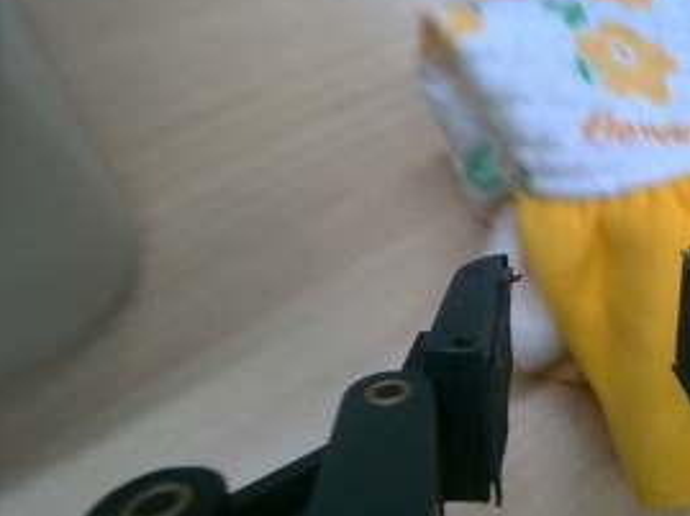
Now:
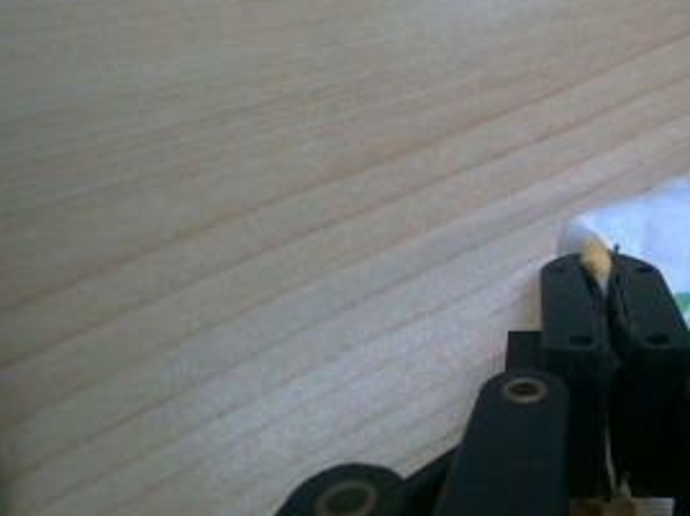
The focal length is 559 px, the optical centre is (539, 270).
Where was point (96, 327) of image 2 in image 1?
[176, 159]
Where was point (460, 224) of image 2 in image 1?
[399, 90]
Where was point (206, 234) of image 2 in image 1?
[236, 108]
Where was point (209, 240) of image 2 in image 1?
[238, 111]
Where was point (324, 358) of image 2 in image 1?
[316, 166]
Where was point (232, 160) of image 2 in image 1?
[248, 68]
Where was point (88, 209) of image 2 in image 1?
[164, 101]
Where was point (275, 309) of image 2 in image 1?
[283, 143]
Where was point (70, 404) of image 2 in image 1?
[167, 197]
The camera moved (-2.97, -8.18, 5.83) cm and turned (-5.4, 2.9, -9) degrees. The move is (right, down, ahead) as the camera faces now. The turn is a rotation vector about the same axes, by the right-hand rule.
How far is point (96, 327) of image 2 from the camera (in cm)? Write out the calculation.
Match in image 1: (176, 159)
Lens distortion: small
Corrected for the turn = (176, 159) rotated by (5.4, -2.9, 9) degrees = (151, 36)
Shift in y = 36 - 327 = -291 px
Pixels from centre = 36 - 270 = -234 px
Depth = (focal length · move down - pixels from centre · move ahead) / shift = (559 · (-8.18) - (-234) · 5.83) / (-291) = (-4572.62 - (-1364.22)) / (-291) = -3208.4 / (-291) = 11.0 cm
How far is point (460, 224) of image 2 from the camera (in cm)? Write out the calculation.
Match in image 1: (399, 90)
Lens distortion: small
Corrected for the turn = (399, 90) rotated by (5.4, -2.9, 9) degrees = (399, 4)
Shift in y = 4 - 224 = -220 px
Pixels from centre = 4 - 270 = -266 px
Depth = (focal length · move down - pixels from centre · move ahead) / shift = (559 · (-8.18) - (-266) · 5.83) / (-220) = (-4572.62 - (-1550.78)) / (-220) = -3021.84 / (-220) = 13.7 cm
